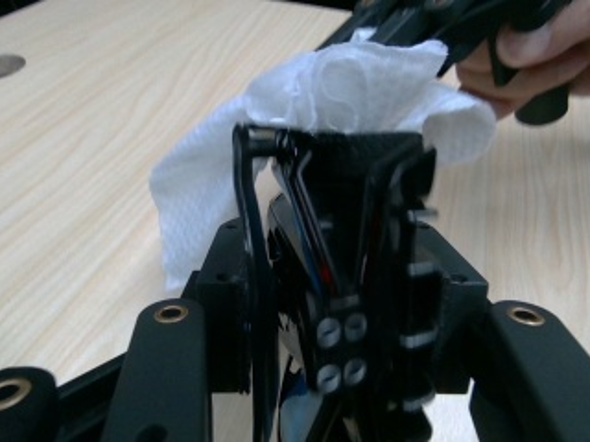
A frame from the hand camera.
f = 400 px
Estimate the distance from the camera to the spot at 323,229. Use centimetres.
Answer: About 7.4 centimetres
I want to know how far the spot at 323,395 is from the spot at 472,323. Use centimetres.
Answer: About 3.0 centimetres
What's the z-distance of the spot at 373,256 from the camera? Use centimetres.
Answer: About 7.1 centimetres
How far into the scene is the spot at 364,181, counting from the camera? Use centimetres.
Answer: About 7.3 centimetres
